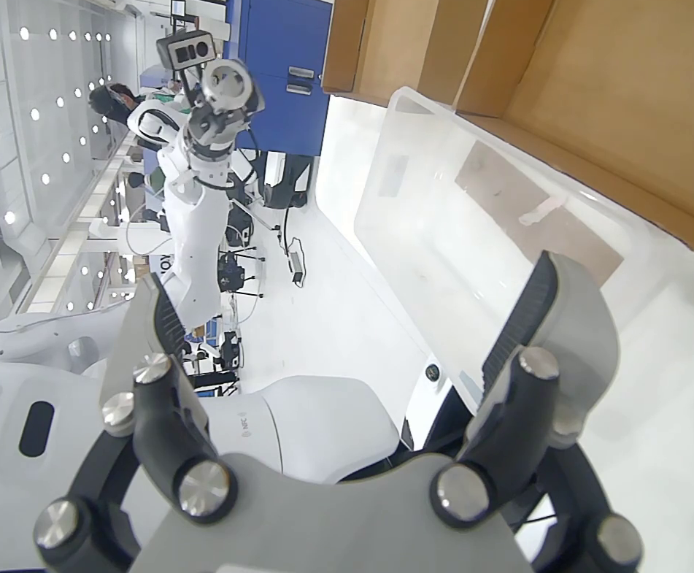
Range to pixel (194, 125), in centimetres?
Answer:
39.0 cm.
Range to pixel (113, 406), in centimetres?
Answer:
7.7 cm.
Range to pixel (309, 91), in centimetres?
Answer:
136.8 cm.
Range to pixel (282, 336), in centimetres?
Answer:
325.9 cm.
